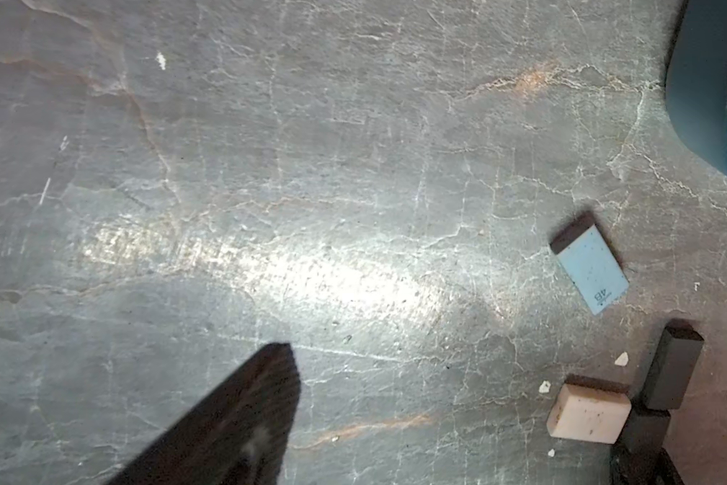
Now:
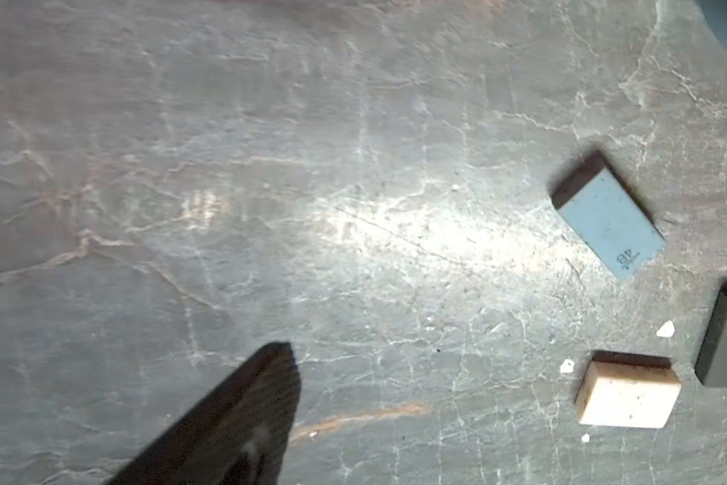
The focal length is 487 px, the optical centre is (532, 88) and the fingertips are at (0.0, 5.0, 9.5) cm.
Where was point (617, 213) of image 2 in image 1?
[599, 260]
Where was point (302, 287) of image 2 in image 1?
[352, 306]
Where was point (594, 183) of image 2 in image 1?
[584, 235]
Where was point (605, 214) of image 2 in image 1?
[590, 260]
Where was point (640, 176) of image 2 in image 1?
[615, 233]
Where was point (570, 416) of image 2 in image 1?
[542, 432]
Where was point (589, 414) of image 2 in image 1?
[559, 429]
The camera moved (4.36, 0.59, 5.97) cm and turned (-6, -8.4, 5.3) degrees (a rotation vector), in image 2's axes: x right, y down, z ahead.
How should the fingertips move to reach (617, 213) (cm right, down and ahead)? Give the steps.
In image 1: (599, 260)
Lens distortion: small
With the camera's turn undone = (599, 260) rotated by (6, 8.4, -5.3) degrees = (684, 199)
Disparity in x = 684 - 617 = 67 px
Pixels from centre = 684 - 532 = 152 px
Depth = (focal length · move right - pixels from centre · move ahead) / disparity = (487 · 4.36 - 152 · 5.97) / 67 = (2123.32 - 907.44) / 67 = 1215.88 / 67 = 18.1 cm
Right of the camera ≈ 3.2 cm
Down from the camera ≈ 4.4 cm
From the fingertips = (right, down, depth) - fingertips = (3.2, 4.4, 18.1) - (0.0, 5.0, 9.5) = (3.2, -0.6, 8.6) cm
Would the fingertips close on that exact spot? no
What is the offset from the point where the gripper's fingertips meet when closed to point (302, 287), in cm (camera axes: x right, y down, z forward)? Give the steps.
In image 1: (352, 306)
Lens distortion: small
With the camera's turn undone = (352, 306) rotated by (6, 8.4, -5.3) degrees = (452, 252)
Disparity in x = 452 - 302 = 150 px
Pixels from centre = 452 - 532 = -80 px
Depth = (focal length · move right - pixels from centre · move ahead) / disparity = (487 · 4.36 - (-80) · 5.97) / 150 = (2123.32 - (-477.6)) / 150 = 2600.92 / 150 = 17.3 cm
Right of the camera ≈ -8.2 cm
Down from the camera ≈ 6.6 cm
From the fingertips = (right, down, depth) - fingertips = (-8.2, 6.6, 17.3) - (0.0, 5.0, 9.5) = (-8.2, 1.6, 7.8) cm
Would the fingertips close on that exact spot? no
